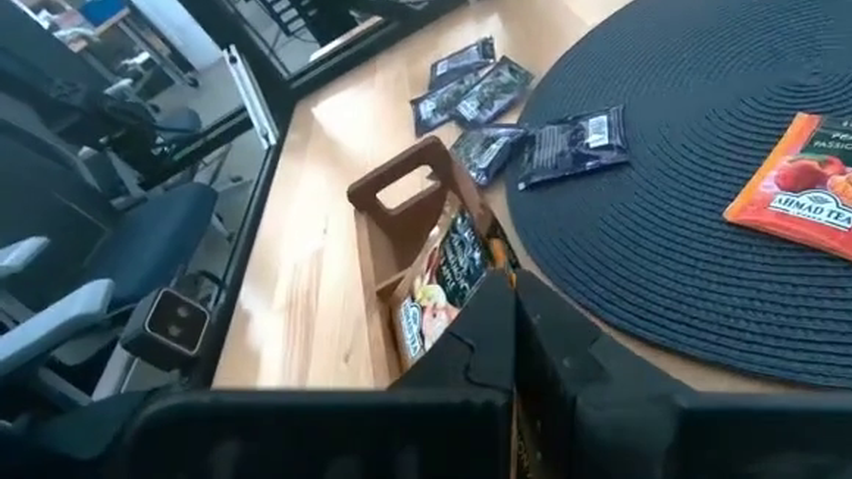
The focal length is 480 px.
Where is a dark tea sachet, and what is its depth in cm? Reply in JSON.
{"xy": [576, 146], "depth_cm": 32.4}
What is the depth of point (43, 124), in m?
0.672
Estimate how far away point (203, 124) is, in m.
2.744
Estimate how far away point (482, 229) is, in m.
0.215
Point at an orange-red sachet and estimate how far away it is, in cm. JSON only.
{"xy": [840, 190], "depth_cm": 21.4}
